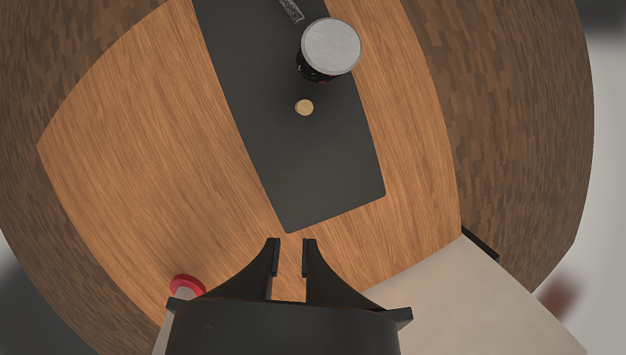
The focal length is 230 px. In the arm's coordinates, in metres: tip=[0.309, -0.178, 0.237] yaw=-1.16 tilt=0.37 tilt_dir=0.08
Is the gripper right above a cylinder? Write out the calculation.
Cylinder: pixel (304, 107)
Spot straight below the gripper: (285, 145)
Offset right in the image ≈ 0.026 m
Offset up in the image ≈ 0.062 m
Image right, in the arm's axes = (cos(yaw), sin(yaw)) = (cos(-1.16), sin(-1.16)) = (0.399, -0.917)
Image up, in the arm's axes = (-sin(yaw), cos(yaw)) = (0.917, 0.399)
Move = offset right · image right + offset up · image up = 0.026 · (0.399, -0.917) + 0.062 · (0.917, 0.399) = (0.067, 0.001) m
Target = tip + move = (0.309, -0.178) + (0.067, 0.001) = (0.376, -0.177) m
Distance to move = √(0.067² + 0.001²) = 0.067 m
Lined up (within 0.02 m)? 0.067 ≥ 0.02, so no
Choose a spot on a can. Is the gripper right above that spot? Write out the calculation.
Can: pixel (328, 49)
Spot straight below the gripper: (285, 145)
Offset right in the image ≈ 0.049 m
Offset up in the image ≈ 0.132 m
Image right, in the arm's axes = (cos(yaw), sin(yaw)) = (cos(-1.16), sin(-1.16)) = (0.399, -0.917)
Image up, in the arm's axes = (-sin(yaw), cos(yaw)) = (0.917, 0.399)
Move = offset right · image right + offset up · image up = 0.049 · (0.399, -0.917) + 0.132 · (0.917, 0.399) = (0.141, 0.008) m
Target = tip + move = (0.309, -0.178) + (0.141, 0.008) = (0.450, -0.170) m
Distance to move = √(0.141² + 0.008²) = 0.141 m
Lined up (within 0.02 m)? 0.141 ≥ 0.02, so no
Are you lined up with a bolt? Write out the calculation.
Bolt: pixel (293, 11)
Spot straight below the gripper: (285, 145)
Offset right in the image ≈ 0.011 m
Offset up in the image ≈ 0.218 m
Image right, in the arm's axes = (cos(yaw), sin(yaw)) = (cos(-1.16), sin(-1.16)) = (0.399, -0.917)
Image up, in the arm's axes = (-sin(yaw), cos(yaw)) = (0.917, 0.399)
Move = offset right · image right + offset up · image up = 0.011 · (0.399, -0.917) + 0.218 · (0.917, 0.399) = (0.204, 0.077) m
Target = tip + move = (0.309, -0.178) + (0.204, 0.077) = (0.513, -0.101) m
Distance to move = √(0.204² + 0.077²) = 0.218 m
Lined up (within 0.02 m)? 0.218 ≥ 0.02, so no
